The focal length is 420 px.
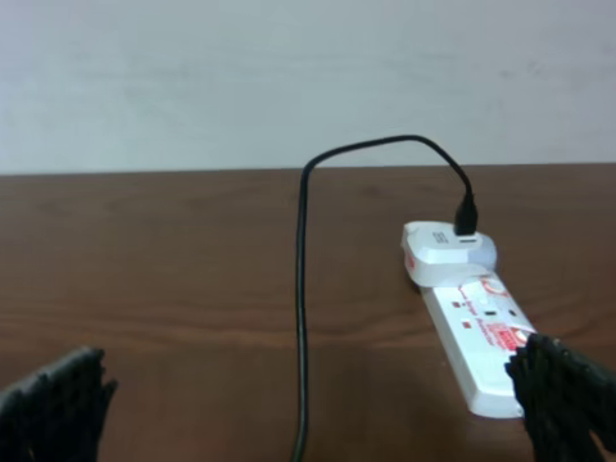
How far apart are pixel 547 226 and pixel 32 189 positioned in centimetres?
64.8

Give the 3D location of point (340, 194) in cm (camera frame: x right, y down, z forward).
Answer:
(4.1, -4.6, 52.8)

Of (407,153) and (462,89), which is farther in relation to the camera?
(407,153)

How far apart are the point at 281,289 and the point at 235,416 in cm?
12.8

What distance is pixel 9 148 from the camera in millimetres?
587

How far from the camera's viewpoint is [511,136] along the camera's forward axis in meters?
0.60

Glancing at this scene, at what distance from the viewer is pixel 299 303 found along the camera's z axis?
0.35 m

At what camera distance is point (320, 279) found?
15.11 inches

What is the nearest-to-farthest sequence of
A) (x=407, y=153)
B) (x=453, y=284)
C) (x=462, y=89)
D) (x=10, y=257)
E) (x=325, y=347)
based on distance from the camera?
(x=325, y=347) < (x=453, y=284) < (x=10, y=257) < (x=462, y=89) < (x=407, y=153)

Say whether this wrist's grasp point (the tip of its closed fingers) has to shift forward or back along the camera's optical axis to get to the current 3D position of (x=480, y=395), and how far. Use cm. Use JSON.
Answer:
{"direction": "forward", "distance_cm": 16.5}

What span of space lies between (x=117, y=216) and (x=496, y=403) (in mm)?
433

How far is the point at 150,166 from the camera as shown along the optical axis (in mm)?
609

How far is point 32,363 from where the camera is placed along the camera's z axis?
0.30 meters

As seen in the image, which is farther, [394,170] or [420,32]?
[394,170]

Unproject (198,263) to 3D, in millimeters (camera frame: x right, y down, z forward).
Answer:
(-108, 32, 407)

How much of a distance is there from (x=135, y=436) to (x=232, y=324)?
108 mm

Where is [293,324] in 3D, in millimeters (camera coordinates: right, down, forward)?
(-12, 75, 336)

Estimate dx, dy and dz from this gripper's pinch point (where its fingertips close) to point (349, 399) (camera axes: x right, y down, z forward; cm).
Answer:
(3.0, 7.7, 18.1)

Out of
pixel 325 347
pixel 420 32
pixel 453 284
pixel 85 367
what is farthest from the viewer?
pixel 420 32

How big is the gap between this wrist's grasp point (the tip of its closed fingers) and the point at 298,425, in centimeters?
18.7

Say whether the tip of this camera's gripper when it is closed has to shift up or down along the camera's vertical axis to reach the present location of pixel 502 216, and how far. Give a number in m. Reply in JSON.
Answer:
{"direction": "up", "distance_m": 0.051}

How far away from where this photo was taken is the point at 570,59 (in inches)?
21.62

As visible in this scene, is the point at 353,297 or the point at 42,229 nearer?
the point at 353,297

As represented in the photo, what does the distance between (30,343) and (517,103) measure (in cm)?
62.8

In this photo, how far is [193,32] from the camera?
0.52 m

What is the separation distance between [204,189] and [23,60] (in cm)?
28.7

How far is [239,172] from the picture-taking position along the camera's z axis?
59.0cm
